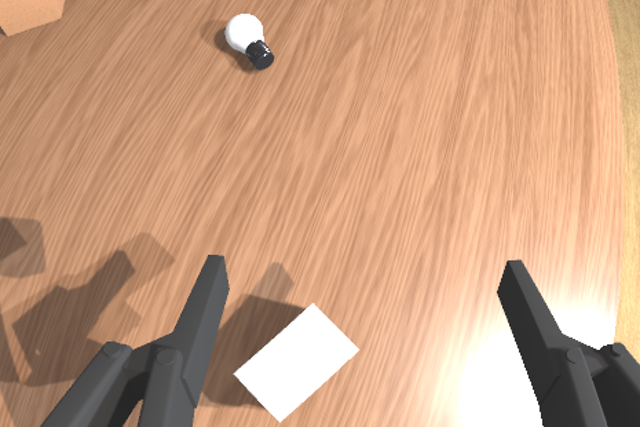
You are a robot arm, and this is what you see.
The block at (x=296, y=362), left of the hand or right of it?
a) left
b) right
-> a) left
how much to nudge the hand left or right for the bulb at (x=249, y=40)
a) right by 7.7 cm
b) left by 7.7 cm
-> b) left by 7.7 cm
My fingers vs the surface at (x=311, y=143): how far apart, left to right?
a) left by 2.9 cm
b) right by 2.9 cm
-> a) left by 2.9 cm
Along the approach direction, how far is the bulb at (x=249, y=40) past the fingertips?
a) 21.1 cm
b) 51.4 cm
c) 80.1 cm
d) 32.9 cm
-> a) 21.1 cm
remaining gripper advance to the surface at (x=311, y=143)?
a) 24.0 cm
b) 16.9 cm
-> b) 16.9 cm
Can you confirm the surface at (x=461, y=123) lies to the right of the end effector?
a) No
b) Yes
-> b) Yes
